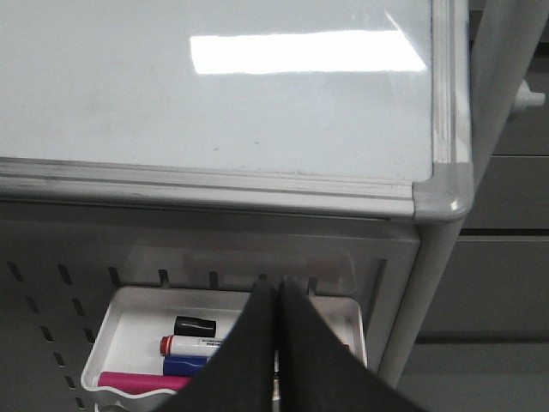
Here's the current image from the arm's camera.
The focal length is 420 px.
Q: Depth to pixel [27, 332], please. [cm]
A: 38.9
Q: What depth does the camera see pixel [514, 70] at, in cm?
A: 20.3
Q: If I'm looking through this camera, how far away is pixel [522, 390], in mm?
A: 1061
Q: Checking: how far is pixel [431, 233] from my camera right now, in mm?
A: 271
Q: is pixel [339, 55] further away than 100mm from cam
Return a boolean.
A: true
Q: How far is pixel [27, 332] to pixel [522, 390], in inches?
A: 44.8
